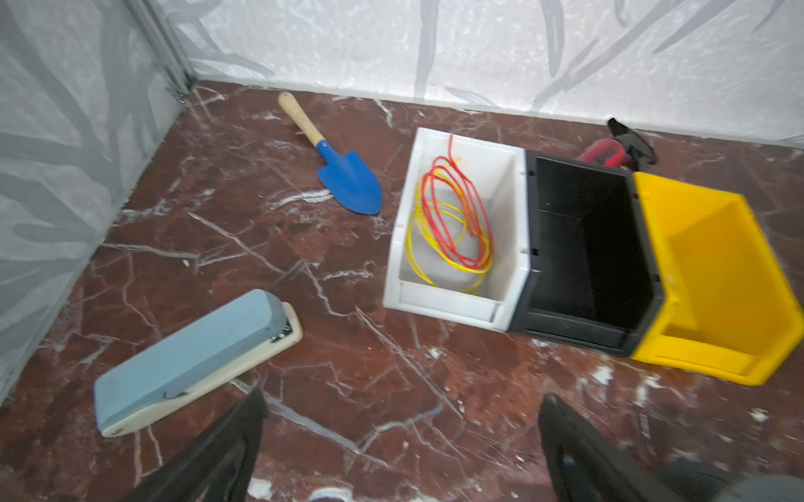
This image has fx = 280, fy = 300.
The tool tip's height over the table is 18.6 cm.
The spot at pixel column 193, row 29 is 4.7 cm above the table.
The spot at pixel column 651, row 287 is 7.6 cm above the table.
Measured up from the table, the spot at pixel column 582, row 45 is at 8.3 cm.
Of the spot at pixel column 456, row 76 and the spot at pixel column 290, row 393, the spot at pixel column 456, row 76 is higher.
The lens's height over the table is 29.3 cm.
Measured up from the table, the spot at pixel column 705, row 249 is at 3.3 cm.
